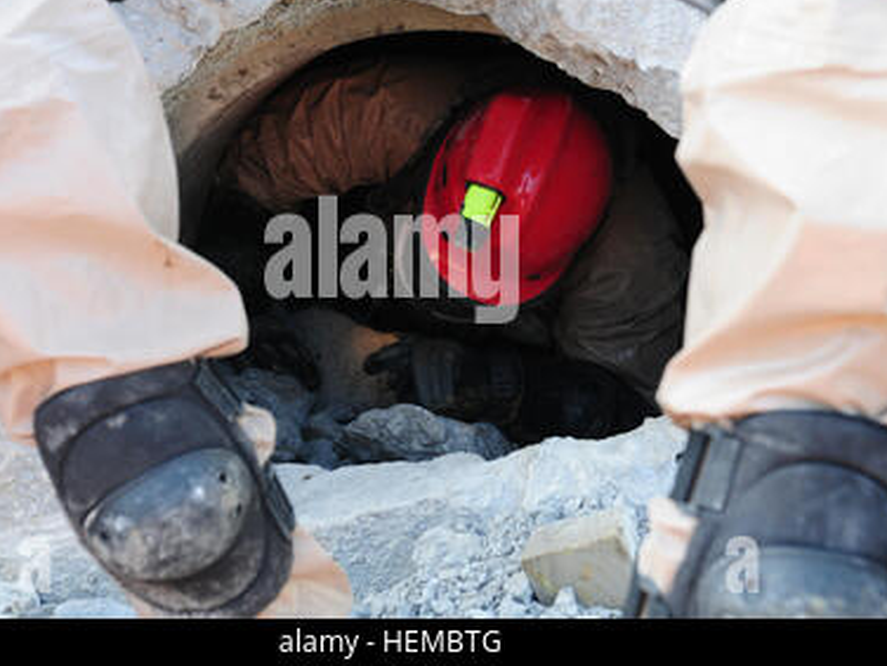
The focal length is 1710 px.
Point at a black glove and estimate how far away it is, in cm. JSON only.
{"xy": [451, 379], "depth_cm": 210.5}
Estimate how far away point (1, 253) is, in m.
1.182
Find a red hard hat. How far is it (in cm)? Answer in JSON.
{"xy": [520, 185], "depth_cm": 187.0}
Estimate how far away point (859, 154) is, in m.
1.129
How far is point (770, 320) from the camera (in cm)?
112.9
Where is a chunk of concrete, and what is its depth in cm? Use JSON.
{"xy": [583, 558], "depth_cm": 139.4}
